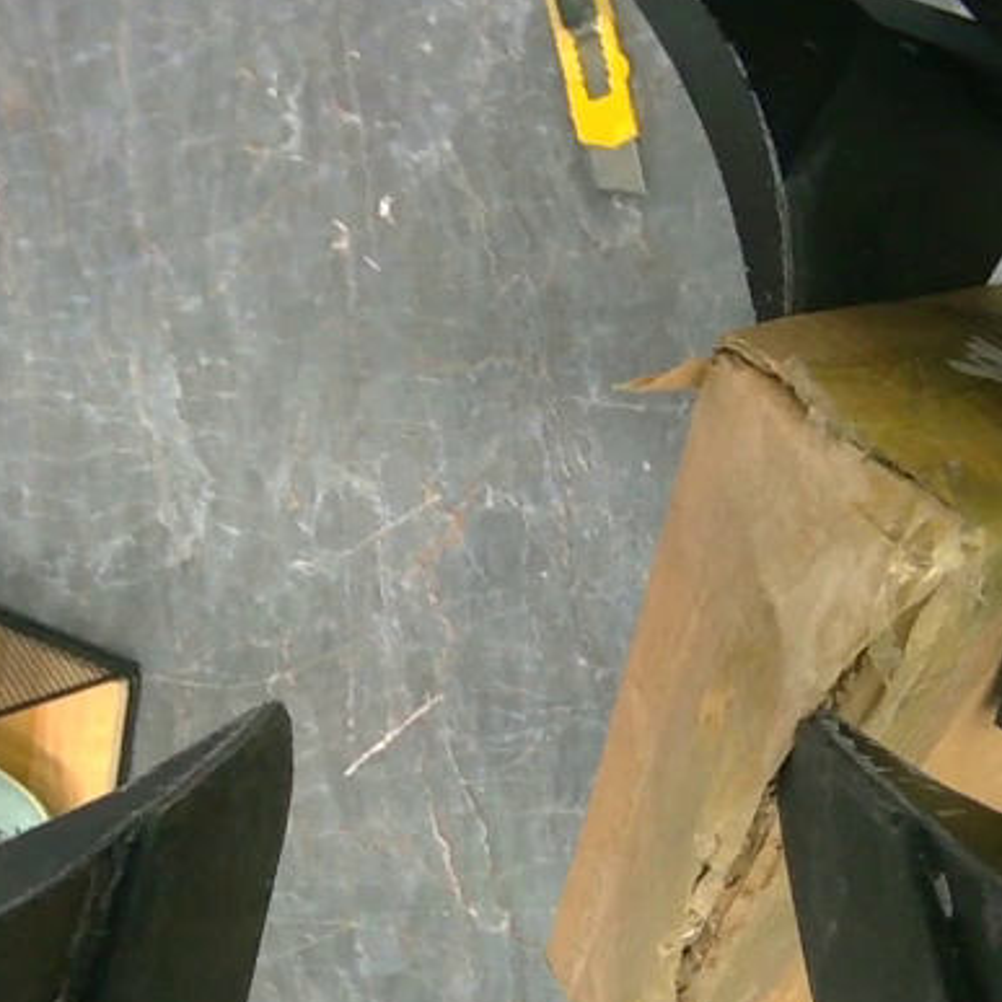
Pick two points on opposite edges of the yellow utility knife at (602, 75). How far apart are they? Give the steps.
Physical size ≈ 2.4 cm
Edges: (564, 85), (627, 70)
Apparent size = sqrt((627 - 564)^2 + (85 - 70)^2) = 65 px
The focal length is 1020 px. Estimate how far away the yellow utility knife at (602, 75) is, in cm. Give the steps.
Depth = focal length * physical size / apparent size = 1020 * 2.4 / 65 = 37.7 cm
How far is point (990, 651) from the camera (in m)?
0.148
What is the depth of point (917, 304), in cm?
16.5
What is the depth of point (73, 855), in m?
0.088
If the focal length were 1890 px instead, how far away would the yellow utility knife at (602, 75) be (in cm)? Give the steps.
Depth = focal length * physical size / apparent size = 1890 * 2.4 / 65 = 69.8 cm
